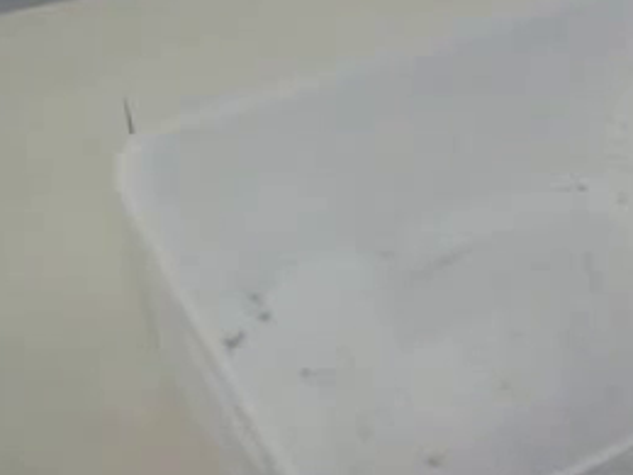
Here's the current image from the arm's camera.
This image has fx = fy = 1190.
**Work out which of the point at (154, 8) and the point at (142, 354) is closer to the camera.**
the point at (142, 354)

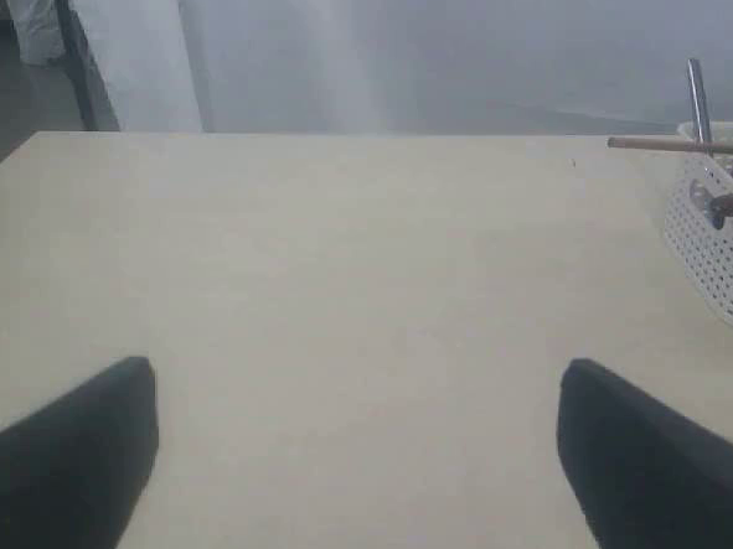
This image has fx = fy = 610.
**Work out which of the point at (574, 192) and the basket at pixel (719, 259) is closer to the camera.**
the basket at pixel (719, 259)

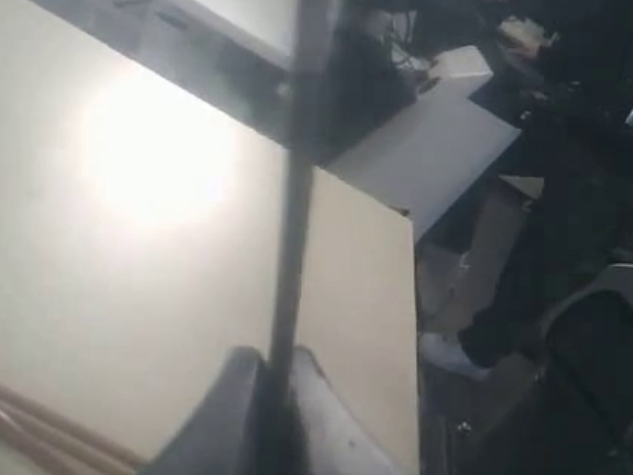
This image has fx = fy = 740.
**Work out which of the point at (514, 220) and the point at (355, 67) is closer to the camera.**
the point at (355, 67)

